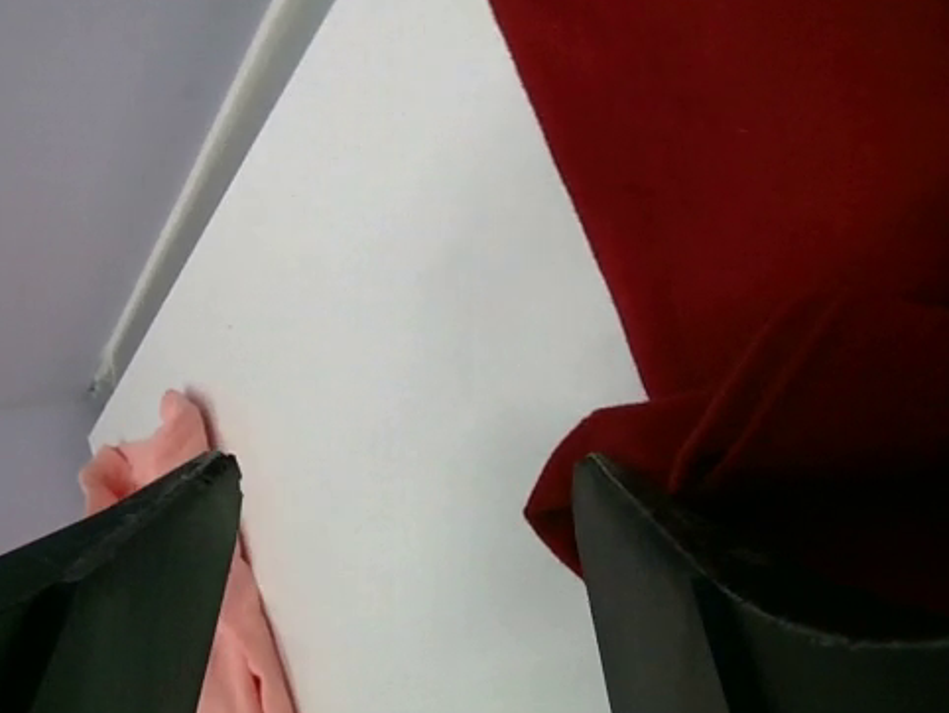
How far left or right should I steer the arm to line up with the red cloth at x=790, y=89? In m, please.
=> Right 0.073 m.
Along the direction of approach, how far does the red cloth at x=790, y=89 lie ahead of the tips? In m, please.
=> 0.049 m.
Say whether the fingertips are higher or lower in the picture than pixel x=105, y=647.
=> Higher.
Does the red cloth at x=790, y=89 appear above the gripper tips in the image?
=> Yes.
